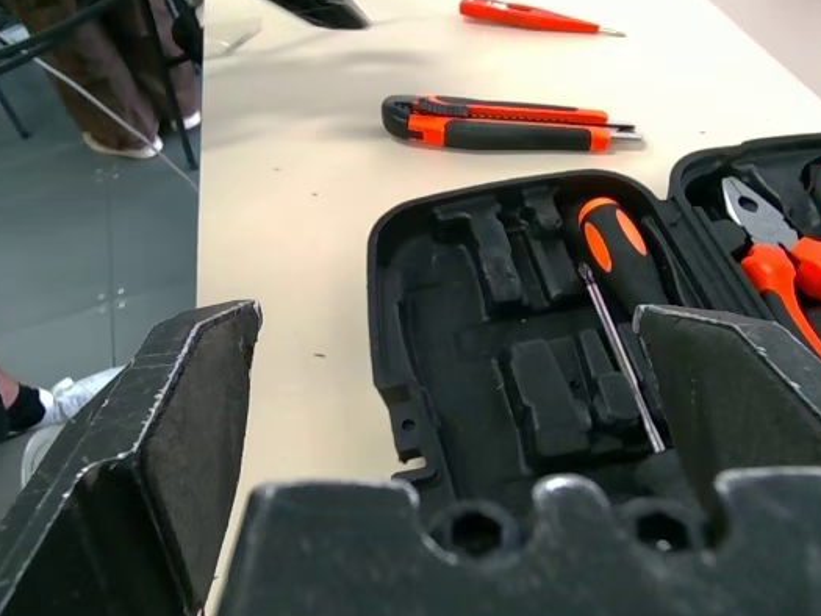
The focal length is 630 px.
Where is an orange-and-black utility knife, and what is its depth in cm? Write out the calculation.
Pixel: (432, 119)
Opposite edges: (382, 116), (640, 138)
Apparent size = √((640 − 382)² + (138 − 116)²) = 259 px
Real size ≈ 15.0 cm
Depth = focal length × real size / apparent size = 630 × 15.0 / 259 = 36.5 cm
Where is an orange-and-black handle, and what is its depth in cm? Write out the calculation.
Pixel: (620, 255)
Opposite edges: (593, 267), (646, 244)
Apparent size = √((646 − 593)² + (267 − 244)²) = 58 px
Real size ≈ 2.5 cm
Depth = focal length × real size / apparent size = 630 × 2.5 / 58 = 27.2 cm
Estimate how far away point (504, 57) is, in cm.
43.5
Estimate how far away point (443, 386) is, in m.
0.26
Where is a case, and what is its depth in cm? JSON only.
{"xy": [504, 391], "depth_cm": 25.5}
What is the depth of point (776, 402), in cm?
6.7
